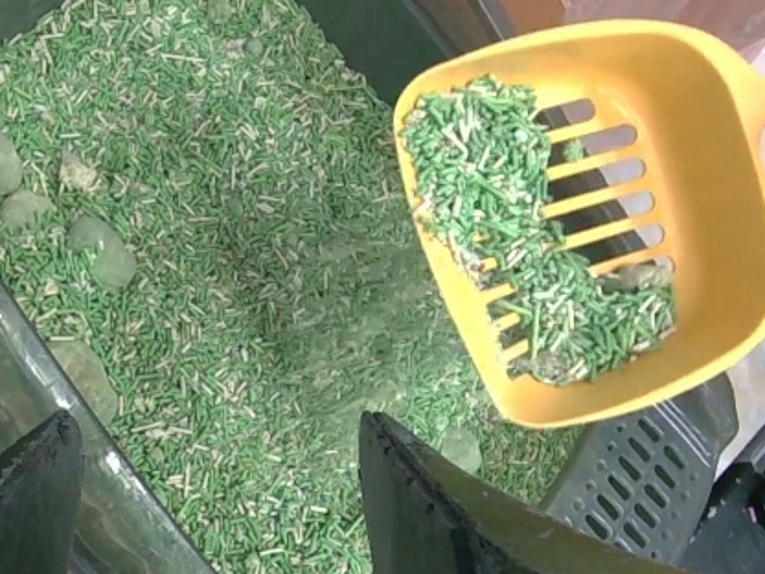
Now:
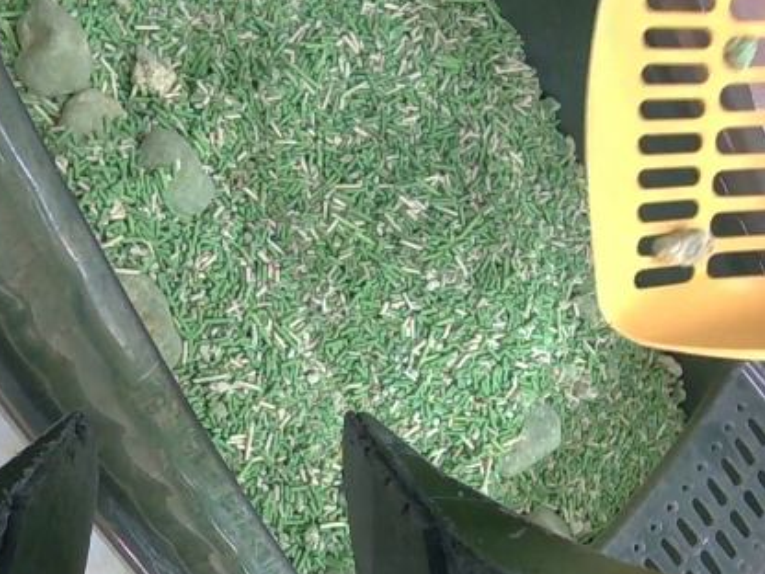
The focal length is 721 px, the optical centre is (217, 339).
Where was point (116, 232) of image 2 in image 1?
[51, 306]
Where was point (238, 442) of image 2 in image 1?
[176, 482]
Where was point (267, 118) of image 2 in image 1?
[179, 200]
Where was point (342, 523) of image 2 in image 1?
[281, 549]
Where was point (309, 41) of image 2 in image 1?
[211, 133]
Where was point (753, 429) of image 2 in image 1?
[643, 428]
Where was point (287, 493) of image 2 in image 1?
[227, 526]
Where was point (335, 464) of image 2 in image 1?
[270, 496]
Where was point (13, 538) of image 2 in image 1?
on the gripper
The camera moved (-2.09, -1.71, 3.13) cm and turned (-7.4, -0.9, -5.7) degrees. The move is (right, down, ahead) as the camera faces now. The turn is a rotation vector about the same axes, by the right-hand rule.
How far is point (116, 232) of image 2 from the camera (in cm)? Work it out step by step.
Same point in image 1: (51, 306)
Lens distortion: small
Without the rotation = (51, 306) rotated by (7.4, 0.9, 5.7) degrees = (69, 196)
Shift in x = 69 - 116 = -47 px
Pixels from centre = 69 - 217 = -148 px
Depth = (focal length * move right - pixels from centre * move ahead) / shift = (721 * (-2.09) - (-148) * 3.13) / (-47) = (-1506.89 - (-463.24)) / (-47) = -1043.65 / (-47) = 22.2 cm
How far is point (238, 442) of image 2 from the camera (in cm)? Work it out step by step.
Same point in image 1: (176, 482)
Lens distortion: small
Without the rotation = (176, 482) rotated by (7.4, 0.9, 5.7) degrees = (179, 383)
Shift in x = 179 - 238 = -59 px
Pixels from centre = 179 - 217 = -38 px
Depth = (focal length * move right - pixels from centre * move ahead) / shift = (721 * (-2.09) - (-38) * 3.13) / (-59) = (-1506.89 - (-118.94)) / (-59) = -1387.95 / (-59) = 23.5 cm
